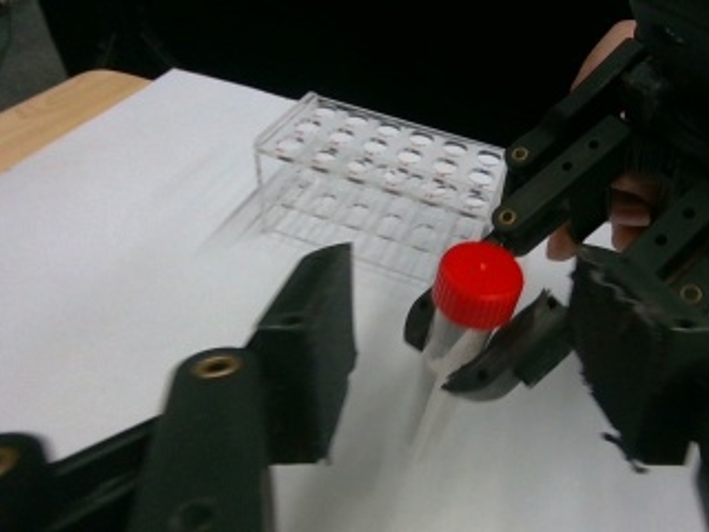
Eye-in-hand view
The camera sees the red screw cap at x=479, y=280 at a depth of 12 centimeters.
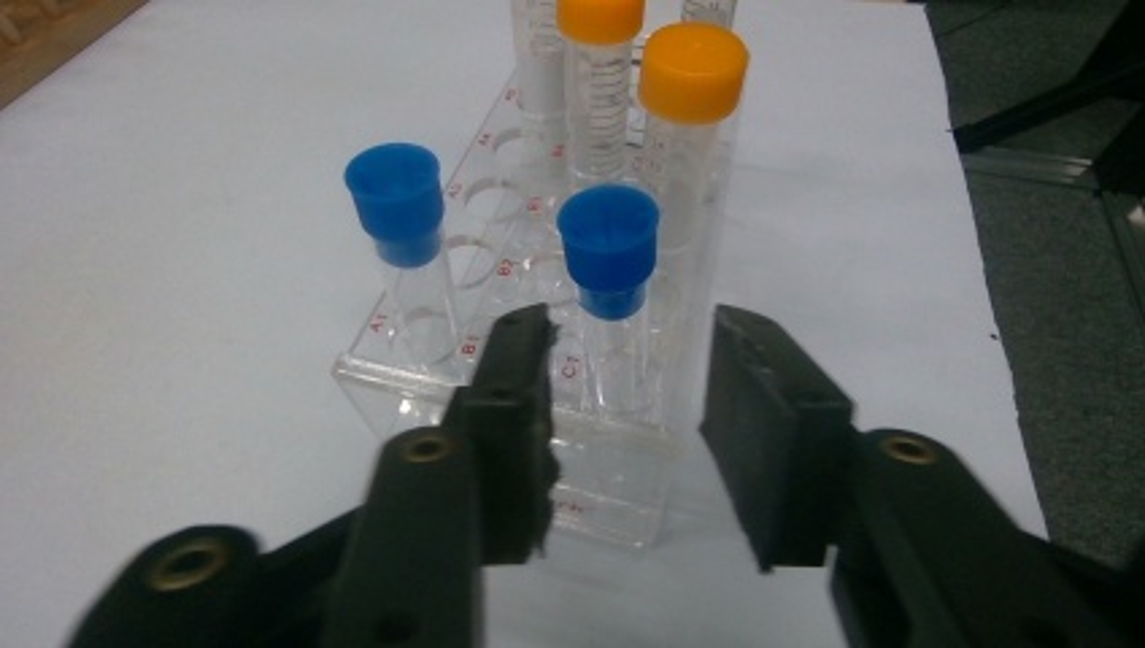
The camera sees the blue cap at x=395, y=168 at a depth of 10 centimeters.
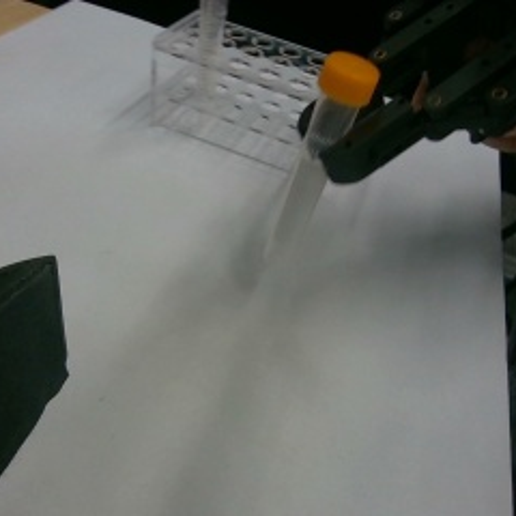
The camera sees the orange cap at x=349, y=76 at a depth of 17 centimeters.
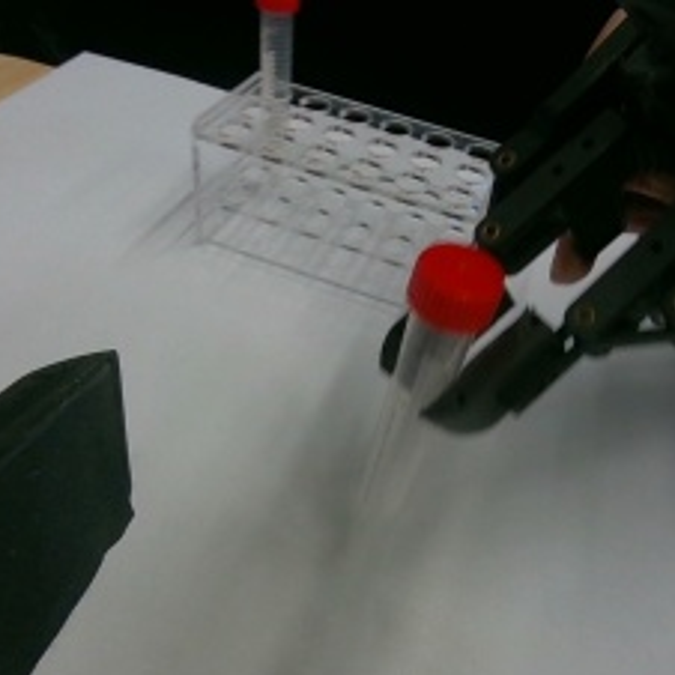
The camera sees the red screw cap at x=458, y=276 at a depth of 16 centimeters.
